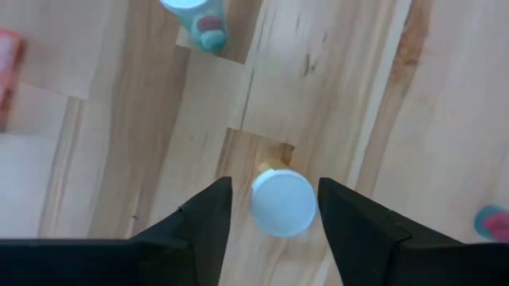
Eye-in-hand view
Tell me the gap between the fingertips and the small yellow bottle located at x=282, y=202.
0.3 in

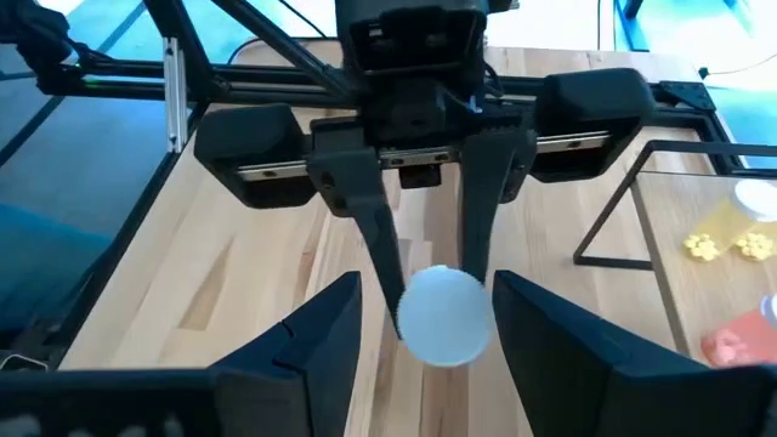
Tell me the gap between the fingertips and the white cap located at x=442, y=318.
1.1 in

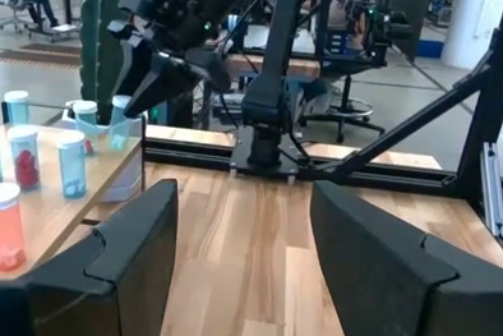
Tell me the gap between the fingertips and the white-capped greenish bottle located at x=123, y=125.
16.3 in

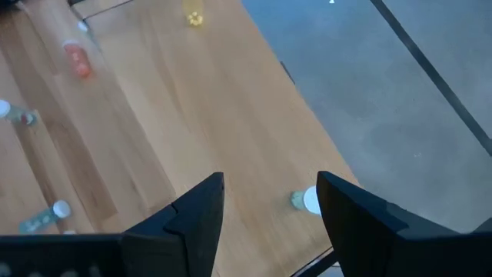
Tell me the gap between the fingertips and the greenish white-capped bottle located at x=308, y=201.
5.7 in

